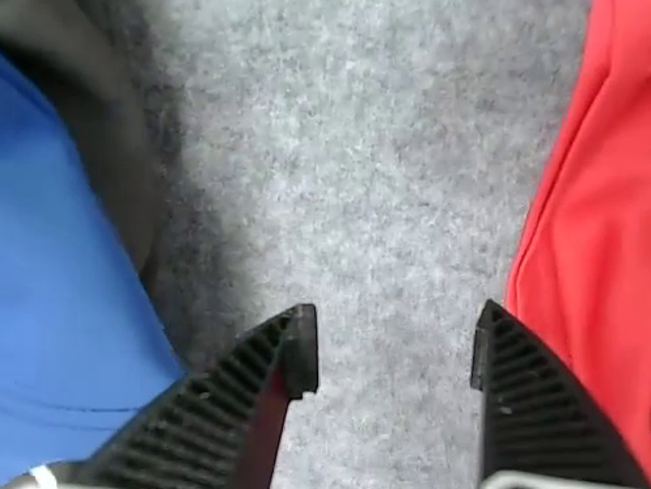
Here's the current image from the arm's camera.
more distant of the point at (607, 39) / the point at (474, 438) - the point at (474, 438)
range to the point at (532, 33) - 15.9 centimetres
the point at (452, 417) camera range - 20.5 centimetres
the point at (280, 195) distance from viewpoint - 17.9 centimetres
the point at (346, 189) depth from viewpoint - 17.7 centimetres
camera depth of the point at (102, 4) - 16.1 centimetres
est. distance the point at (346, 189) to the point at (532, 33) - 6.7 centimetres
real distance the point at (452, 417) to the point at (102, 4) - 16.7 centimetres
